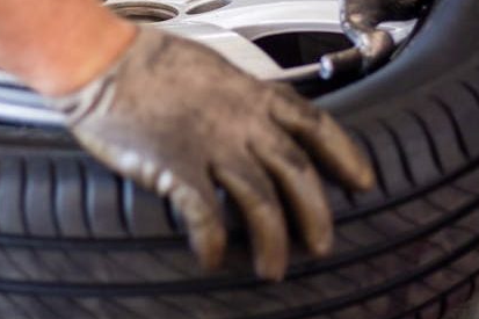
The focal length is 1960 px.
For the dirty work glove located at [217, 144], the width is 11 cm.
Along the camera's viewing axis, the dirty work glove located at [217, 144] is 129 cm out.
